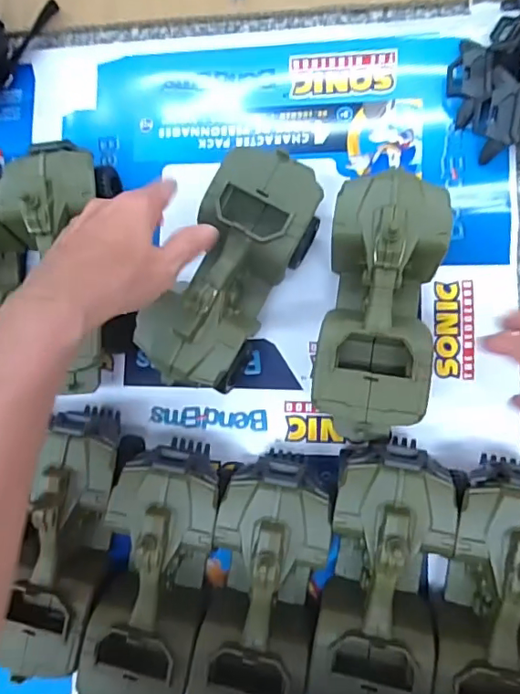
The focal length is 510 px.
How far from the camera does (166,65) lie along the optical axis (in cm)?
45.4

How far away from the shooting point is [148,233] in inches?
11.18

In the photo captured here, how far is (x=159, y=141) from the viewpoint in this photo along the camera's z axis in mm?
452

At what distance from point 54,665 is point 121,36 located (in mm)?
522

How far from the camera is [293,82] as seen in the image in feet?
1.432

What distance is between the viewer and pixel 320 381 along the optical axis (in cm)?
35.1

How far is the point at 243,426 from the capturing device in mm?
423

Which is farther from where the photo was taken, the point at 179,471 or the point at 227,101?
the point at 227,101

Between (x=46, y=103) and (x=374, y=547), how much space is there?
0.469 metres

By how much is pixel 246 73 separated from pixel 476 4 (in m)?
0.194

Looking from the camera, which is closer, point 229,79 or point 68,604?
point 68,604

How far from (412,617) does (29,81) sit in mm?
546

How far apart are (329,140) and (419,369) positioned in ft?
0.699

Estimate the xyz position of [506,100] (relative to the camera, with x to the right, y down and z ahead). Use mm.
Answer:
(185, -184, 383)

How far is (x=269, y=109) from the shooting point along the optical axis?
43.9 cm

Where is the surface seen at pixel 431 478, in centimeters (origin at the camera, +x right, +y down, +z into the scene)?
(11.4, 8.7, 34.0)

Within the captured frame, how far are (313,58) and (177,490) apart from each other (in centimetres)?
37.0

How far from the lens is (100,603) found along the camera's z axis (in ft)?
1.224

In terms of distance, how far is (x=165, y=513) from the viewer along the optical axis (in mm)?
354

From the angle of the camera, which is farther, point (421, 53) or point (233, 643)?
point (421, 53)

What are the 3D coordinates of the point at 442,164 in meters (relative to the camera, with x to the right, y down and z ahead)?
(0.148, -0.148, 0.416)
